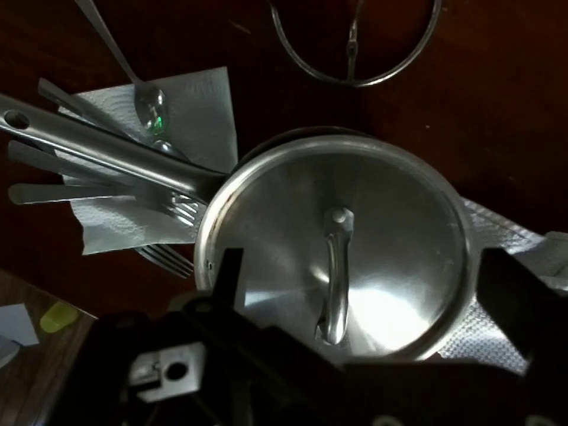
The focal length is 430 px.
How far away from the viewer does the surface at column 430, row 210 sit (centimeters)? Digits only.
=> 27.5
Does the surface at column 347, row 171 appear deeper in the image than the surface at column 171, row 274?
=> No.
What's farther from the viewpoint: the surface at column 381, row 282 or the surface at column 439, row 169?
=> surface at column 439, row 169
I'd like the distance from the camera to the silver lid seen at column 368, row 236. In centimeters, please. Digits only.
=> 27.9
Which object has the greater depth, the surface at column 538, row 35 or the surface at column 54, row 322?
=> surface at column 54, row 322
